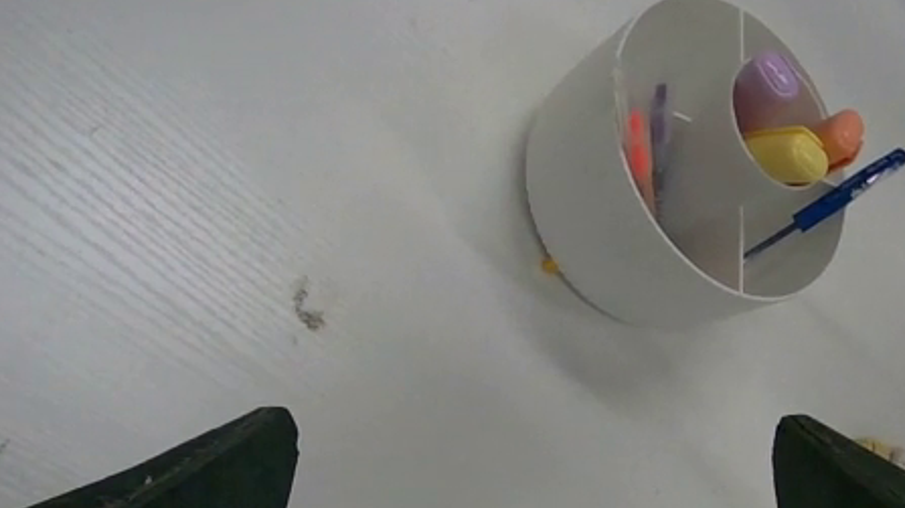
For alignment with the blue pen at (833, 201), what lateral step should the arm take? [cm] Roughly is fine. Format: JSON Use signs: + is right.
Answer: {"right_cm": 14}
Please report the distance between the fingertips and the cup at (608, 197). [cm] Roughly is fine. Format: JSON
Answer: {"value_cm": 20}
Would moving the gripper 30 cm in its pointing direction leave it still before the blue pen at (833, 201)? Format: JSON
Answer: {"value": false}
